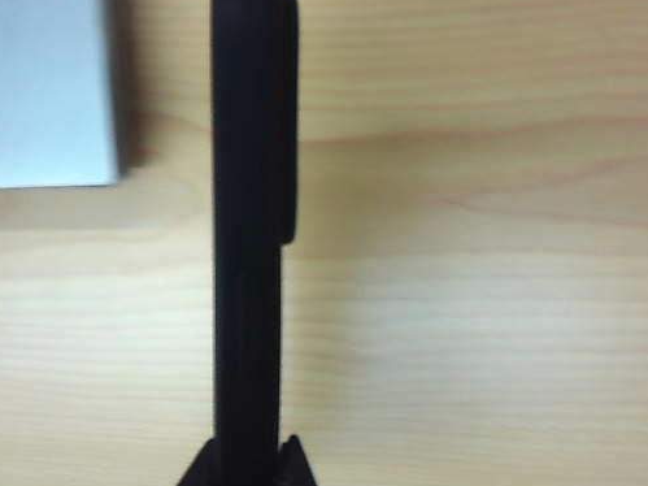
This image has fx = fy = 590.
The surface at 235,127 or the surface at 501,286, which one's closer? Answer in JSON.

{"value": "surface at 235,127"}

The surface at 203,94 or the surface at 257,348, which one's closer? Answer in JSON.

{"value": "surface at 257,348"}

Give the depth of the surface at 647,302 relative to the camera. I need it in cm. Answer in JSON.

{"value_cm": 18.9}

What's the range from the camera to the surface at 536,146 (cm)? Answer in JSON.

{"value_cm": 18.2}

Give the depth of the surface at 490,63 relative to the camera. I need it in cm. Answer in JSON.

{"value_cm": 17.8}

